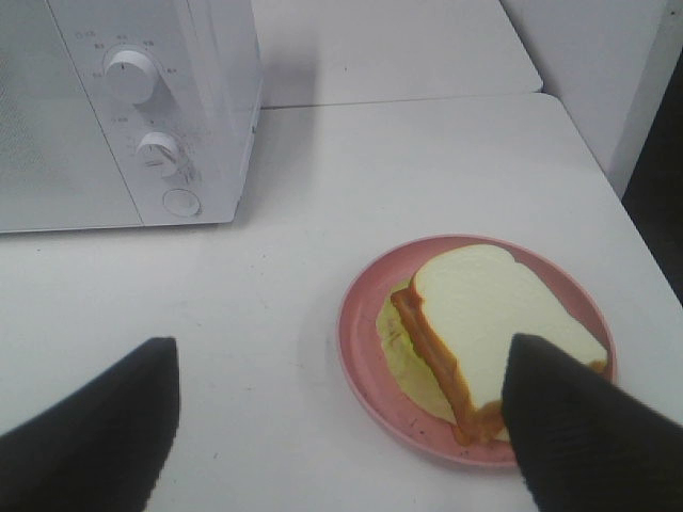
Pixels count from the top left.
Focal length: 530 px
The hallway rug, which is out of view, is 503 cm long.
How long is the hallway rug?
The hallway rug is 503 cm long.
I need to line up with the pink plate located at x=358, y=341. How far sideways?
About 1.9 centimeters to the right.
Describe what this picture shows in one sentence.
Two dark gripper fingers reach over a white surface where a sandwich sits on a pink plate, near a white appliance with round knobs.
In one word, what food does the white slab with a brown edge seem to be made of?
Bread
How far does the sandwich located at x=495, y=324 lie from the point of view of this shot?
39.0 centimeters or so.
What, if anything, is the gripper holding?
The gripper isn't holding anything.
